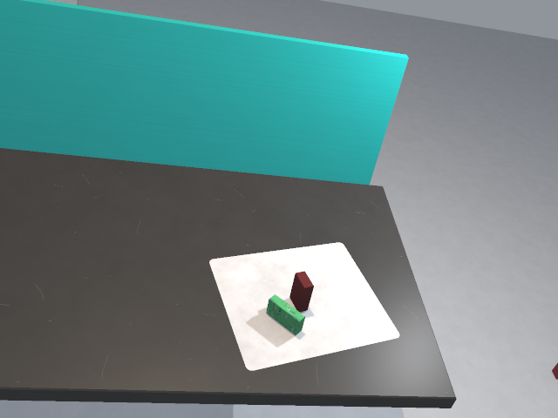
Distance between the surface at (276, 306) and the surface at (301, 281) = 57 mm
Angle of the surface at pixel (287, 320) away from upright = 0 deg
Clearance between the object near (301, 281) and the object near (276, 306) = 25 mm
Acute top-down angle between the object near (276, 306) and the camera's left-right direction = 41 deg
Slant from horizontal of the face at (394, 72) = 90 deg
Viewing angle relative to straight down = 53 deg
